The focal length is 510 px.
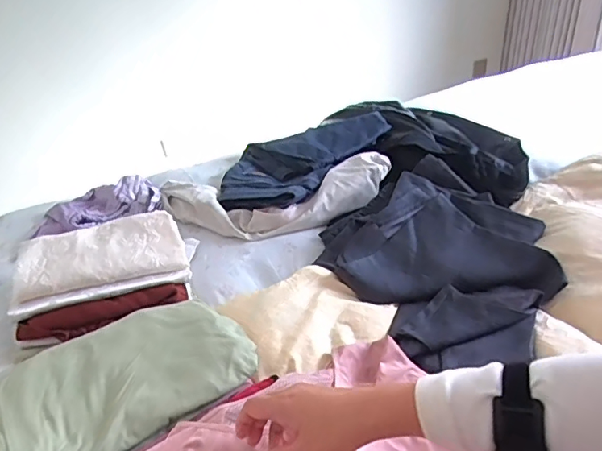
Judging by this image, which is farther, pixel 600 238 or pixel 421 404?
pixel 600 238

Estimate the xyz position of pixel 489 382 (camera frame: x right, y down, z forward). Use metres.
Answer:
(0.146, 0.122, 0.397)

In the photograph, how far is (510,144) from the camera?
116.7 cm

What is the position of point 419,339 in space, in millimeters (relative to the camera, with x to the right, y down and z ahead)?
(162, 156, 701)

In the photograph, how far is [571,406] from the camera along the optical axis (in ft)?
1.19

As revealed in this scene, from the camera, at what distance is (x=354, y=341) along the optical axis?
71.5 cm

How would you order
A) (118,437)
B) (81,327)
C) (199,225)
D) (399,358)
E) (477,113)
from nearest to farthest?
(118,437)
(399,358)
(81,327)
(199,225)
(477,113)

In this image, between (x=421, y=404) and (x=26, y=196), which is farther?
(x=26, y=196)

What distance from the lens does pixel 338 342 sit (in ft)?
2.34

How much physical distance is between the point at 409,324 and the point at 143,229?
449 millimetres

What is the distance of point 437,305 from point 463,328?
0.179 feet

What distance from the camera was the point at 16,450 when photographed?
0.53 meters

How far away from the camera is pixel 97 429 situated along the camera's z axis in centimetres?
57.1

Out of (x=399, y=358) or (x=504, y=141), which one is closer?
(x=399, y=358)

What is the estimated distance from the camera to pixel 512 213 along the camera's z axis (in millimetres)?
907

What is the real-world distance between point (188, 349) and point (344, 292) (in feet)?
0.87

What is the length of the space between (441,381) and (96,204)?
2.888 ft

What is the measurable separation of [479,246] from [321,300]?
0.908ft

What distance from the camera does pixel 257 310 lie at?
74.2 cm

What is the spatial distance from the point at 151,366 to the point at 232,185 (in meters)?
0.53

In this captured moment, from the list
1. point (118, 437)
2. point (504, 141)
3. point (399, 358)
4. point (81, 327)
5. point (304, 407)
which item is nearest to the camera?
point (304, 407)

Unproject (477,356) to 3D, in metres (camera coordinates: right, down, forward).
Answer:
(0.237, 0.176, 0.689)

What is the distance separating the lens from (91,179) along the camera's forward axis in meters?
2.38
